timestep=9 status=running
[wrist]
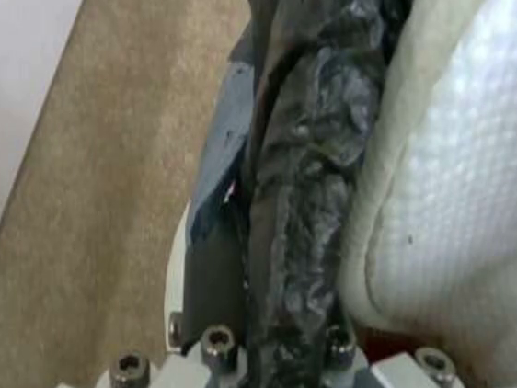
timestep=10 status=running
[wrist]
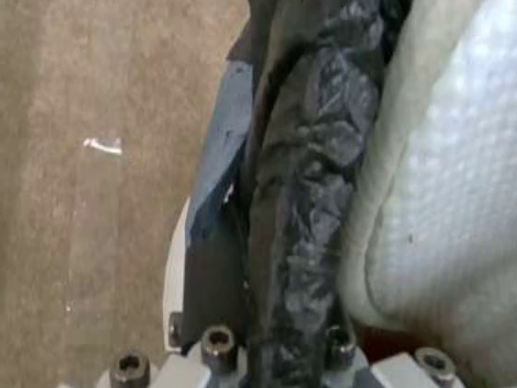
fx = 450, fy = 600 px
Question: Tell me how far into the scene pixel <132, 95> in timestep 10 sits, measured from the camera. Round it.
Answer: About 21 inches.

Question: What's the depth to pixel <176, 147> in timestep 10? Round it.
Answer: About 21 inches.

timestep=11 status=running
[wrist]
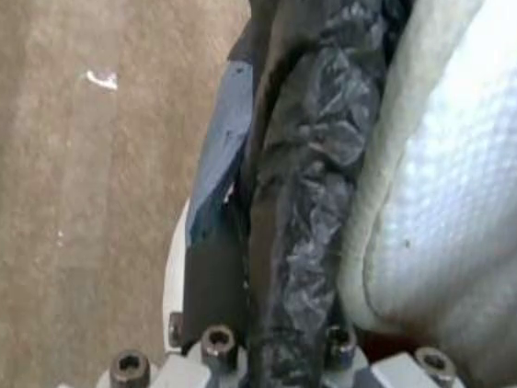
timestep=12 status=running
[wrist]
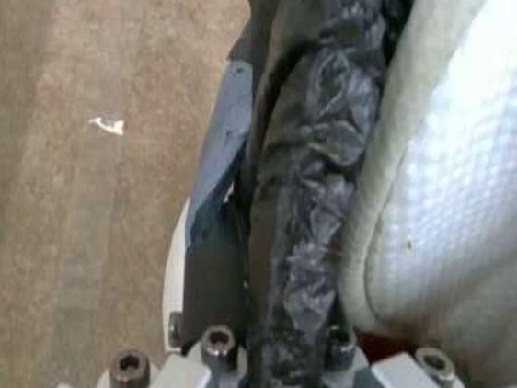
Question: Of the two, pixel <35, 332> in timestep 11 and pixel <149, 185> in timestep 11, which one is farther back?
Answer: Pixel <149, 185> in timestep 11.

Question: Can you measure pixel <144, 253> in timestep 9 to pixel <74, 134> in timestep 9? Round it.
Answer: About 6 inches.

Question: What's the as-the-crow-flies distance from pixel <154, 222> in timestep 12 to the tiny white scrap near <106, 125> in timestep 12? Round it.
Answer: About 4 inches.

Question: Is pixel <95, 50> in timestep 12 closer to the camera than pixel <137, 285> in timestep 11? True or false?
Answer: False.

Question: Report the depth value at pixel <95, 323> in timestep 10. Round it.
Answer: About 17 inches.

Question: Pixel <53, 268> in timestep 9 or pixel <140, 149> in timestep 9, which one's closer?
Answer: Pixel <53, 268> in timestep 9.

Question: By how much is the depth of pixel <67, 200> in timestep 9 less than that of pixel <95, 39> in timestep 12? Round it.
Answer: 3 inches.

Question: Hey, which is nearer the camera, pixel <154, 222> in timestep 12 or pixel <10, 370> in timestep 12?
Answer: Pixel <10, 370> in timestep 12.

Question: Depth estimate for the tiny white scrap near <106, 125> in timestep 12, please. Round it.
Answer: About 21 inches.

